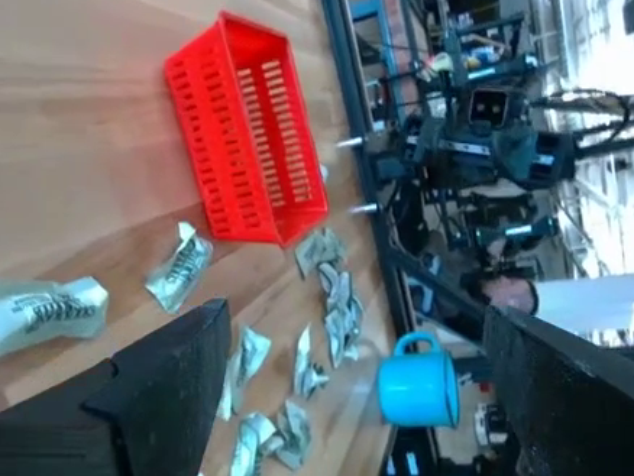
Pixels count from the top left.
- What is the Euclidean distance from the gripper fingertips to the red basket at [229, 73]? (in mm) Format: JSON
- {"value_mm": 233}
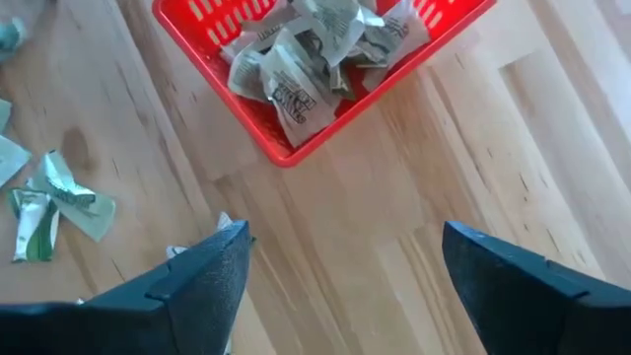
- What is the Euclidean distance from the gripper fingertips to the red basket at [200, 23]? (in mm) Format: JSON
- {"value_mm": 156}
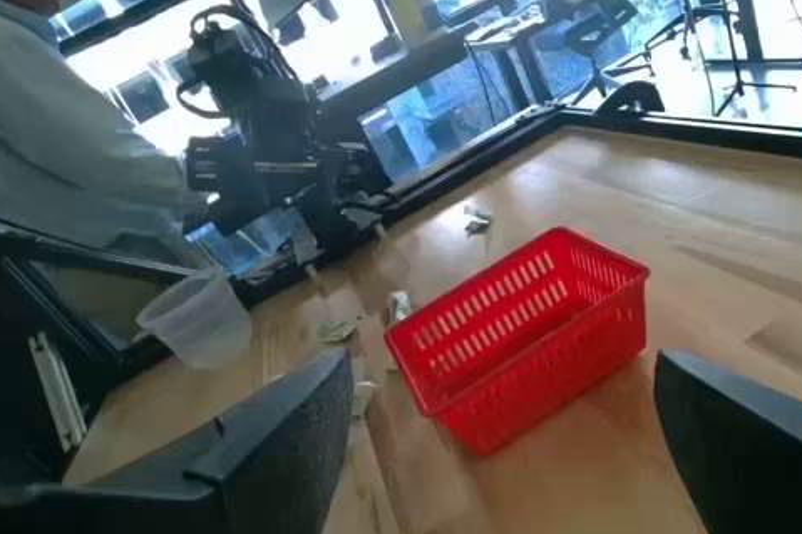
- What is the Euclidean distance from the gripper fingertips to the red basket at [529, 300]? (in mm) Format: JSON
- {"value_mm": 297}
